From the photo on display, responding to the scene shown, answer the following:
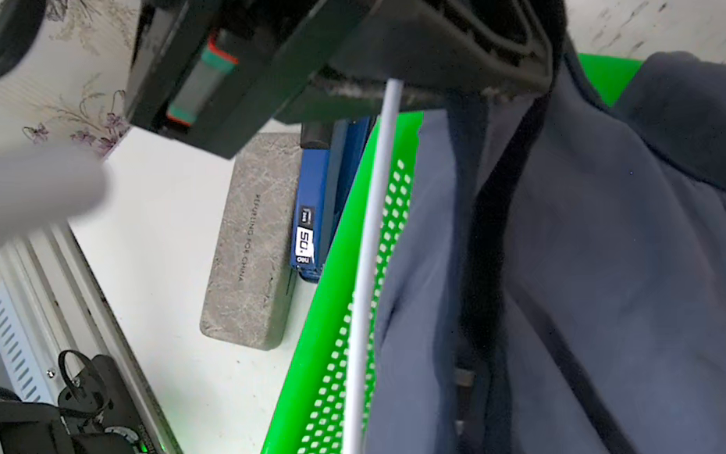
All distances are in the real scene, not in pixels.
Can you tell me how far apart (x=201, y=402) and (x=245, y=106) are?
1.165 feet

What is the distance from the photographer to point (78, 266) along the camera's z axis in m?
0.514

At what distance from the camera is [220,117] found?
133mm

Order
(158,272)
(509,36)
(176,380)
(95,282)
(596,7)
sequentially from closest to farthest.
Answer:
(509,36)
(596,7)
(176,380)
(158,272)
(95,282)

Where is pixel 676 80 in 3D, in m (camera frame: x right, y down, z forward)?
(0.149, -0.063, 0.277)

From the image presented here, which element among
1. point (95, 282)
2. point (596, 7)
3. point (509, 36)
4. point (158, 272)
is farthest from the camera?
point (95, 282)

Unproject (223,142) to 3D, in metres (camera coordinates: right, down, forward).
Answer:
(-0.037, -0.020, 0.140)

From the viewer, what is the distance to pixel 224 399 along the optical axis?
16.45 inches

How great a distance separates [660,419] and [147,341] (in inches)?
15.95

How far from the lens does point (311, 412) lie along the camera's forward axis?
0.296 meters

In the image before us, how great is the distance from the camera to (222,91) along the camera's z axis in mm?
127

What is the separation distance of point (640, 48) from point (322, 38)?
0.343m

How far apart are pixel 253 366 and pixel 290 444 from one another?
0.441ft

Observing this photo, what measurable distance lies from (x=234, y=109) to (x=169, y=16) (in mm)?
22

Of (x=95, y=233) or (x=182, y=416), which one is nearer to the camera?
(x=182, y=416)

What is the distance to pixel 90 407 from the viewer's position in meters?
0.440

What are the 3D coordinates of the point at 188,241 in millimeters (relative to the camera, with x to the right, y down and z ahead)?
(-160, 14, 474)

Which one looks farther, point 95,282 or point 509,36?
point 95,282

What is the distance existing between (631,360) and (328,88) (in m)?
0.152

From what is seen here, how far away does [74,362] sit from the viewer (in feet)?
1.564

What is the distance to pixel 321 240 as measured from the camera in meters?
0.389

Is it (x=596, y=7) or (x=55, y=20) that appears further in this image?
(x=55, y=20)

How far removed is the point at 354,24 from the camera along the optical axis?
0.111 metres
